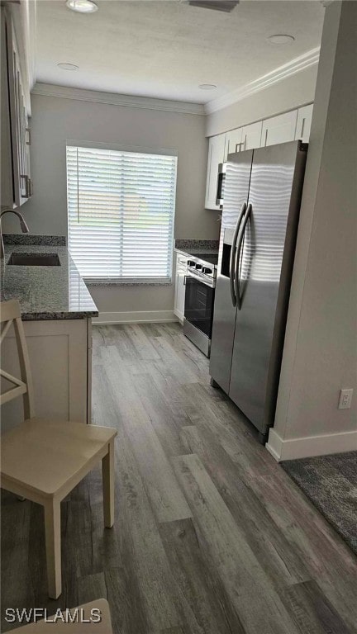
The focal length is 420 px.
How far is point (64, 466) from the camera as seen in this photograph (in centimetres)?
156

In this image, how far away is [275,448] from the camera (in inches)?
103

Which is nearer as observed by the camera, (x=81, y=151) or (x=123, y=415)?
(x=123, y=415)

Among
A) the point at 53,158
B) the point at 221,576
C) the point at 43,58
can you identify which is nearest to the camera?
the point at 221,576

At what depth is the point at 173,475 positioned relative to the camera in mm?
2381

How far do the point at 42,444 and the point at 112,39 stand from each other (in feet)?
8.81

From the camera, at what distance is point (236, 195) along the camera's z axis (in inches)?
118

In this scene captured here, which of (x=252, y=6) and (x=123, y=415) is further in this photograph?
(x=123, y=415)

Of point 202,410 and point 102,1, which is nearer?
point 102,1

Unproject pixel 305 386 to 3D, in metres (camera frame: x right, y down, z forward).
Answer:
(0.75, 0.41, 2.51)

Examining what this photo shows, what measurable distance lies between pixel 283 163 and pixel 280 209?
0.26 metres

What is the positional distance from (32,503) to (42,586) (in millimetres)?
491

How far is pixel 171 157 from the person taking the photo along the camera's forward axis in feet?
16.4

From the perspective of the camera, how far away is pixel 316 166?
2.21 m

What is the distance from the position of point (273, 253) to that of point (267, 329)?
0.47 metres

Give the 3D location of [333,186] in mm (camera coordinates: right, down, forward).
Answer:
(814, -688, 2229)

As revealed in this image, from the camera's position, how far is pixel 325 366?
2.53 metres

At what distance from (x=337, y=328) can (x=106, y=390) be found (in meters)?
1.82

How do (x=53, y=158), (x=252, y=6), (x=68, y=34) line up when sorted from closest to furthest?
(x=252, y=6) < (x=68, y=34) < (x=53, y=158)

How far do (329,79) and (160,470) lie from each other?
7.40 ft

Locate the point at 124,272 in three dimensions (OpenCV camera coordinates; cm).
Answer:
(-66, -55, 519)

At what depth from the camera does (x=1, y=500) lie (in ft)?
6.82

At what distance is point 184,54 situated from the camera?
3096 mm
